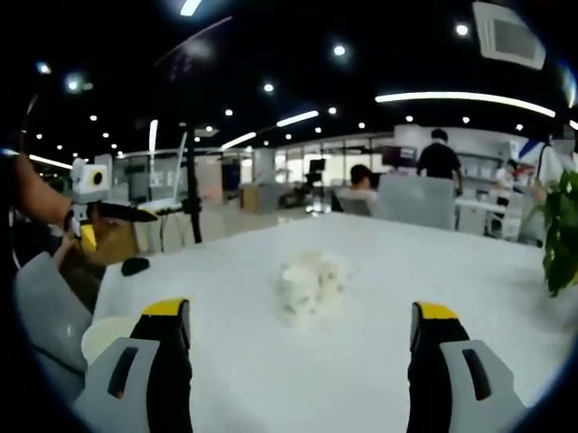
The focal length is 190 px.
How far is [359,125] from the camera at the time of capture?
4721 mm

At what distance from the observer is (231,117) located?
431.7 cm

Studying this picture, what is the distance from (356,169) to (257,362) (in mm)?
1836

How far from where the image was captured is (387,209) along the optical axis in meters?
0.976

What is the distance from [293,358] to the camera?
200 millimetres

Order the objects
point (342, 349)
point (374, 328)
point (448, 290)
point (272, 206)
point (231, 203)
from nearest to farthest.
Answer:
point (342, 349)
point (374, 328)
point (448, 290)
point (272, 206)
point (231, 203)

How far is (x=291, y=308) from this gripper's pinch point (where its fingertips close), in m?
0.149

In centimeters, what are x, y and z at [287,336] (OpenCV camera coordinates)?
(-1.5, 17.0, 24.2)

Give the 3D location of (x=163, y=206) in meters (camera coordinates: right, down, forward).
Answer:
(-0.450, -0.046, 0.528)

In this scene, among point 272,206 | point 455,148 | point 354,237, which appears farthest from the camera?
point 272,206

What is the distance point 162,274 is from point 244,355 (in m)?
0.343

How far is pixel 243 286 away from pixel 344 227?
1.864ft

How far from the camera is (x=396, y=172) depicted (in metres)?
2.670

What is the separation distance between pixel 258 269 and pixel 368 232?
19.52 inches

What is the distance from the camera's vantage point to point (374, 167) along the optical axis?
538.7cm

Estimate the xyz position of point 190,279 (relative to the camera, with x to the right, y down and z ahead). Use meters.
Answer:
(-0.257, 0.142, 0.389)

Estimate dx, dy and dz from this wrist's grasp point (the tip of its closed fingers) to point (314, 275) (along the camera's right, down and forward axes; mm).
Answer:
(13, 28, 148)

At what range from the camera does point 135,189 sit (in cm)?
468.7

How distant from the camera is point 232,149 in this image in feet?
18.954

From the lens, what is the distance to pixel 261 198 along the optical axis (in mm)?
5452

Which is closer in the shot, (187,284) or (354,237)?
(187,284)

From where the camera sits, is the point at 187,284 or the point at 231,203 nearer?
the point at 187,284

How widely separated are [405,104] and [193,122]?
15.252ft

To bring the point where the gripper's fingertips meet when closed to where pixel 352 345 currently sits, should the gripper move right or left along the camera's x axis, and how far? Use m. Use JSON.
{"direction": "right", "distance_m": 0.064}

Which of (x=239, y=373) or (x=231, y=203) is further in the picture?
(x=231, y=203)

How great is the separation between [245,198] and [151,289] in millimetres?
5544

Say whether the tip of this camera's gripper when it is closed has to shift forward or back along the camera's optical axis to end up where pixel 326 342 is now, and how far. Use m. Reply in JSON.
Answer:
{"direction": "forward", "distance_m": 0.099}
